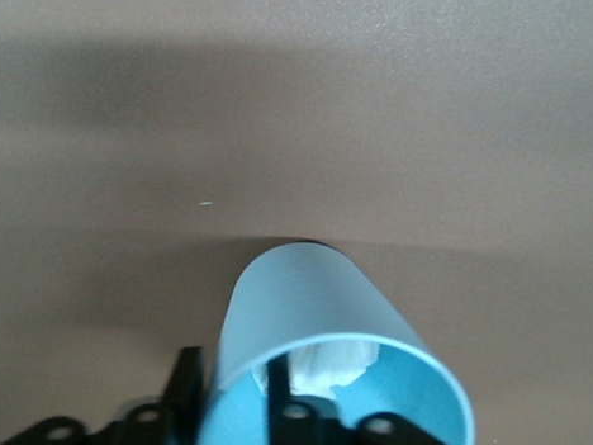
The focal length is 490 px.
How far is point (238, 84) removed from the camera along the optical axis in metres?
0.17

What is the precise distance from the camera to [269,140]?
183 mm

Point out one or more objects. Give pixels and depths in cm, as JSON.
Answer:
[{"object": "cup", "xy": [321, 369], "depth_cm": 18.3}]

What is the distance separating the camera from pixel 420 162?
0.612 feet

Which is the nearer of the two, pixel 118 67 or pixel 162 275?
pixel 118 67

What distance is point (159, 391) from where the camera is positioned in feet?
0.74

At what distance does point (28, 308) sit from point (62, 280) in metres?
0.02

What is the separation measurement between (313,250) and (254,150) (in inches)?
1.74

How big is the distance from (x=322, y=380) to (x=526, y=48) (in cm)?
13.9

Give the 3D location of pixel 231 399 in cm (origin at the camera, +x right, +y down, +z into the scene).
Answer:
(-2.2, 5.8, 16.3)

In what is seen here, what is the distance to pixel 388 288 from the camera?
0.21m

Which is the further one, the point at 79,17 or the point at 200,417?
the point at 79,17

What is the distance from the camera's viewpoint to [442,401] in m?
0.14

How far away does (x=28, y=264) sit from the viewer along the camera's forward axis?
0.20 metres

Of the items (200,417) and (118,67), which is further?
(118,67)

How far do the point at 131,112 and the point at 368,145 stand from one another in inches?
3.53

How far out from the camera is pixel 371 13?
16.7 centimetres

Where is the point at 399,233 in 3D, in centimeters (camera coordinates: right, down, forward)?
(4.0, 0.4, 19.7)
